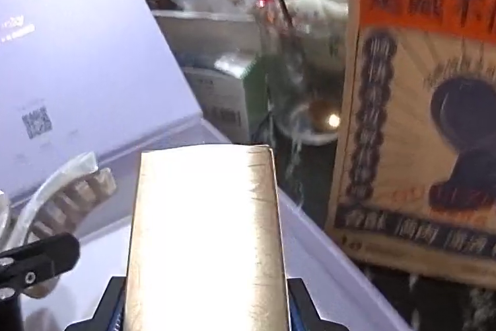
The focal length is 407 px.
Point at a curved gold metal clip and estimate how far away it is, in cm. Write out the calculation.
Pixel: (206, 323)
Edge pixels: (124, 312), (288, 312)
Size in the image = 288 - 124 = 164 px
Real size ≈ 4.4 cm
Distance = focal length × real size / size in the image = 407 × 4.4 / 164 = 10.9 cm
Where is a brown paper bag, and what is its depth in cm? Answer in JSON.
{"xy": [479, 73], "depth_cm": 14.2}
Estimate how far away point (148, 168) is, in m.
0.13
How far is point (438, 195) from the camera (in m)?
0.19
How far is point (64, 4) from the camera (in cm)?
28.6
